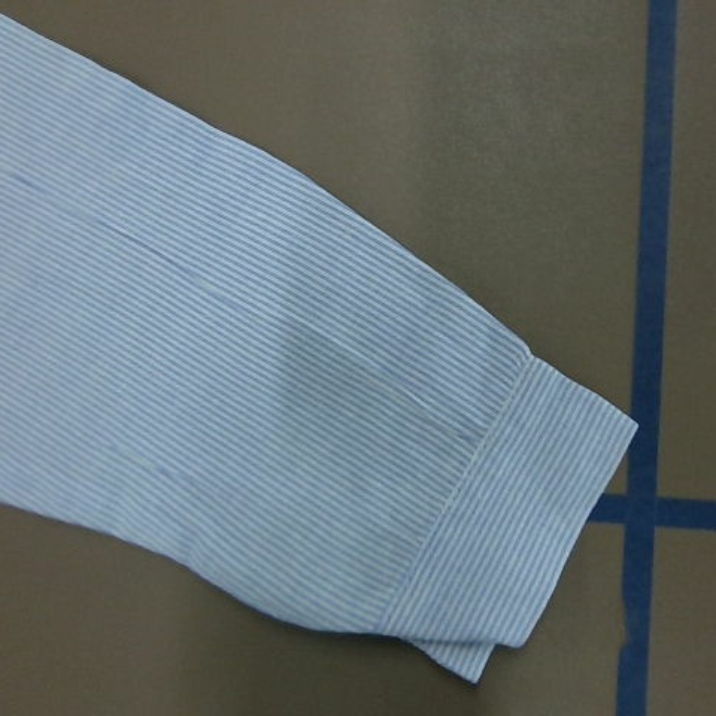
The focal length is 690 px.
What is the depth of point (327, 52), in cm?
25.1
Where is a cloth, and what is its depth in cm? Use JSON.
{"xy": [221, 379], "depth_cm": 24.3}
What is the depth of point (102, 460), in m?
0.245
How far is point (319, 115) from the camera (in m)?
0.250
